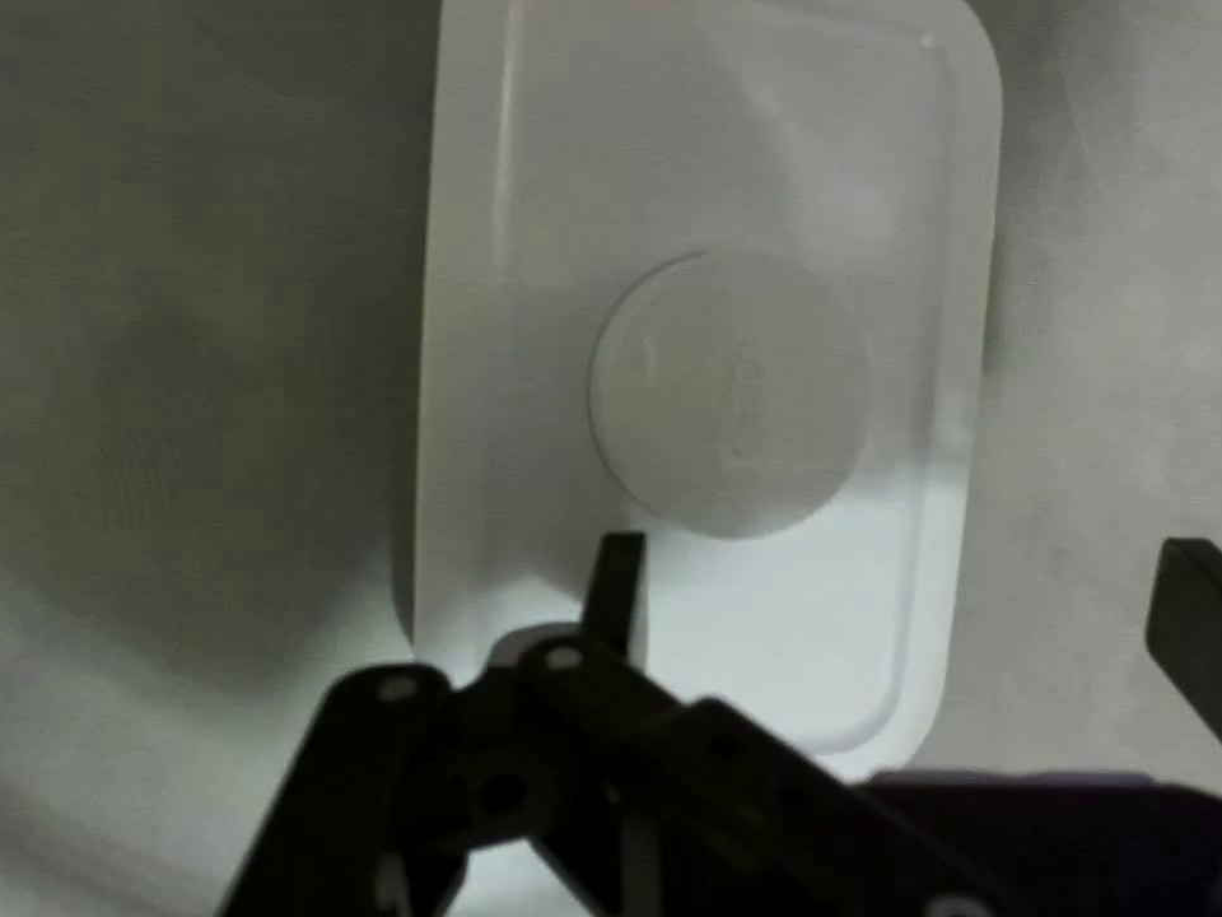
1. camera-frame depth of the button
Approximately 17.5 centimetres.
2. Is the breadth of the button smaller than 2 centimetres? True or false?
False.
